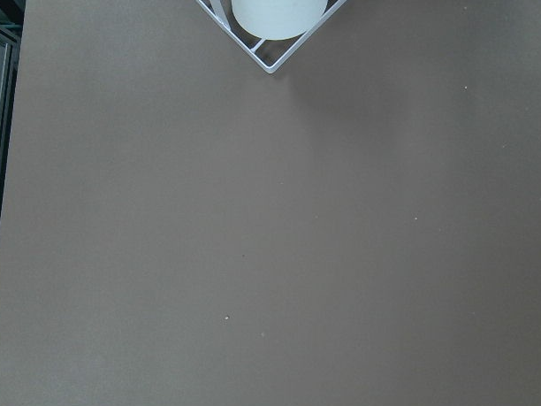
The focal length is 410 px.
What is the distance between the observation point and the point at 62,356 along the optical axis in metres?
0.381

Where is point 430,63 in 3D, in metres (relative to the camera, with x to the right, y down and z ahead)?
(0.144, -0.126, 0.373)

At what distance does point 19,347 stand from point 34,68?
10.42 inches

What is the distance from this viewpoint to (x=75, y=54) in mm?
392

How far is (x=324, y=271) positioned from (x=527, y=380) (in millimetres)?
201

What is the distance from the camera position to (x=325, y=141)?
0.375 m

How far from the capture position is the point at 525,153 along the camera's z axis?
0.366 m

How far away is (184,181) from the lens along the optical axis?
1.250 ft

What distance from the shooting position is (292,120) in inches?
14.87

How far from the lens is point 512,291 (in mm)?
362

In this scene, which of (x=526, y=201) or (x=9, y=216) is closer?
(x=526, y=201)

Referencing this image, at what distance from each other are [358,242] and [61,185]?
282 mm

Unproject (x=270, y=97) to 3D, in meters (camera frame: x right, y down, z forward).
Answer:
(0.000, -0.097, 0.380)

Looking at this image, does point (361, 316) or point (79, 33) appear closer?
point (361, 316)

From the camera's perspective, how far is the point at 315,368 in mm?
368

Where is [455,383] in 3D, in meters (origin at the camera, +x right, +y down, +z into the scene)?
(0.164, 0.159, 0.361)

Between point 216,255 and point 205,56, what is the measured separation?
7.28 inches

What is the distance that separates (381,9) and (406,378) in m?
0.333

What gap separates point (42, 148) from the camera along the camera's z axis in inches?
15.36

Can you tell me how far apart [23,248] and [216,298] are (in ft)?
0.621
